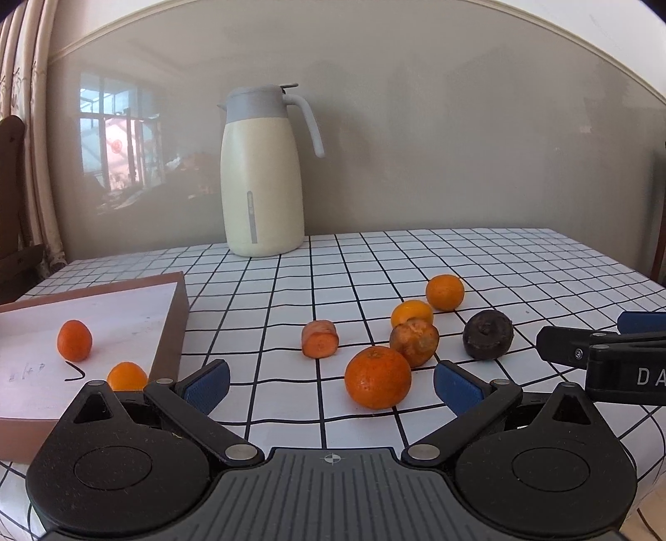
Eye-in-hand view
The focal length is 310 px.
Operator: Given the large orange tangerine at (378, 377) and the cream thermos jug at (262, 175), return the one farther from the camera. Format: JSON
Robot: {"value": "cream thermos jug"}
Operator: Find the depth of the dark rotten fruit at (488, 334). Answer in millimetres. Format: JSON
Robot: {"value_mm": 217}
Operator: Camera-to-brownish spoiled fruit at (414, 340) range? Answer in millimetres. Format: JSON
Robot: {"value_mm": 215}
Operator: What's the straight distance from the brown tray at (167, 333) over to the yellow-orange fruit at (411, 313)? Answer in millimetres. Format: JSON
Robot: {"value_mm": 193}
